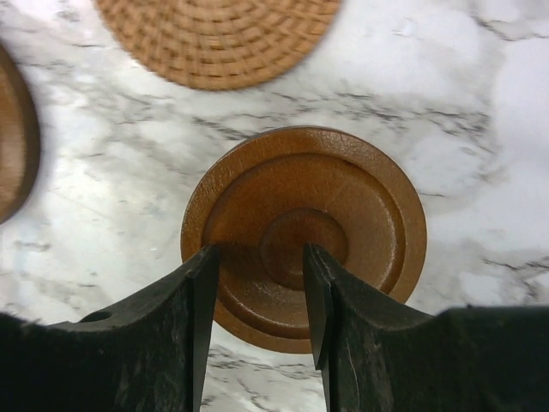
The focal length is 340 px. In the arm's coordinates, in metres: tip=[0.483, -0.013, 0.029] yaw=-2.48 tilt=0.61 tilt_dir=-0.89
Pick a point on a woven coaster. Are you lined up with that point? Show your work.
Woven coaster: at (210, 45)
Going straight down, the gripper lands at: (260, 247)
Error right in the image ≈ -0.017 m
Error up in the image ≈ 0.083 m
Image right, in the arm's axes = (cos(yaw), sin(yaw)) = (cos(-2.48), sin(-2.48)) = (-0.789, -0.614)
Image up, in the arm's axes = (-sin(yaw), cos(yaw)) = (0.614, -0.789)
Move = error right × image right + error up × image up = -0.017 × (-0.789, -0.614) + 0.083 × (0.614, -0.789) = (0.064, -0.055) m
Target = tip + move = (0.483, -0.013) + (0.064, -0.055) = (0.547, -0.068) m
Distance to move = √(0.064² + (-0.055)²) = 0.084 m
Lined up (within 0.02 m)? 0.084 ≥ 0.02, so no
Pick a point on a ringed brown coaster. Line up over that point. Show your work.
Ringed brown coaster: at (292, 188)
Going straight down, the gripper lands at: (260, 247)
Error right in the image ≈ 0.014 m
Error up in the image ≈ 0.027 m
Image right, in the arm's axes = (cos(yaw), sin(yaw)) = (cos(-2.48), sin(-2.48)) = (-0.789, -0.614)
Image up, in the arm's axes = (-sin(yaw), cos(yaw)) = (0.614, -0.789)
Move = error right × image right + error up × image up = 0.014 × (-0.789, -0.614) + 0.027 × (0.614, -0.789) = (0.006, -0.030) m
Target = tip + move = (0.483, -0.013) + (0.006, -0.030) = (0.489, -0.043) m
Distance to move = √(0.006² + (-0.030)²) = 0.031 m
Lined up before the move (within 0.02 m)? 0.031 ≥ 0.02, so no
